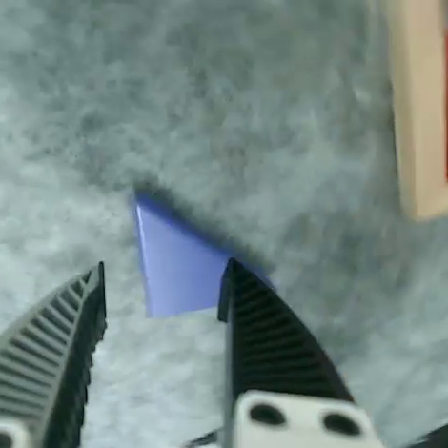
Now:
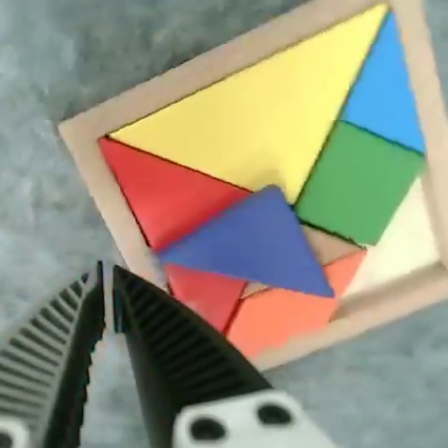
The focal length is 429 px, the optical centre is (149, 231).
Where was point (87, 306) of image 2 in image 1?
on the gripper
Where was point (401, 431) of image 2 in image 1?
out of view
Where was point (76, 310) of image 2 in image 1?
on the gripper
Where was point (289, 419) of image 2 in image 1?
on the gripper
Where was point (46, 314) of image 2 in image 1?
on the gripper
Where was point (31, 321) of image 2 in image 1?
on the gripper
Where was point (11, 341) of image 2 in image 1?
on the gripper
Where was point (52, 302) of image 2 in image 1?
on the gripper
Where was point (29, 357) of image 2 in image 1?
on the gripper
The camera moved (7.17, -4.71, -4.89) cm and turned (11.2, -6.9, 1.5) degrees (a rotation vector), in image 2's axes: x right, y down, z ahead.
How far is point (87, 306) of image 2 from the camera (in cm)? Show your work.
Match in image 1: it moves with the camera, so can't triangulate
Depth by eye ≈ 11.0 cm
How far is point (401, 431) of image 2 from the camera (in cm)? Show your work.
Match in image 1: out of view, so can't triangulate
Depth by eye ≈ 18.9 cm
